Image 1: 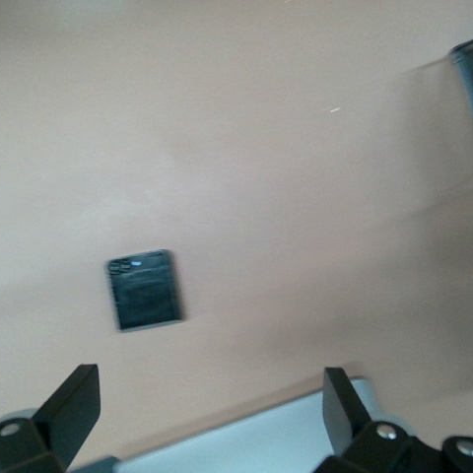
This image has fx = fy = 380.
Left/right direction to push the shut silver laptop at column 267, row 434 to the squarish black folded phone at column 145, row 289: left.
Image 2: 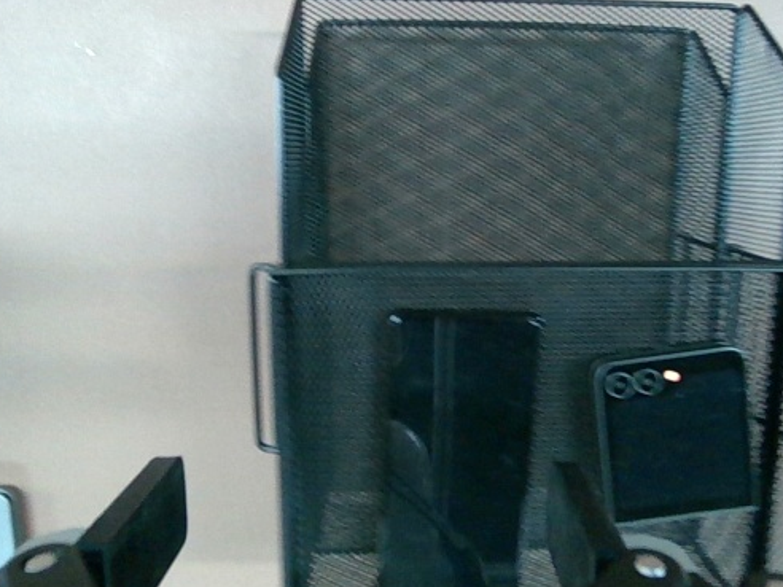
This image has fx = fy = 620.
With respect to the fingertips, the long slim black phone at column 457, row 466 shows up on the right side of the frame.
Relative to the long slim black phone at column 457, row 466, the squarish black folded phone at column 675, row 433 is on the right in the image.
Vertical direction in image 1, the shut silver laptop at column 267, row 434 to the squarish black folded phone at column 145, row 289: up.
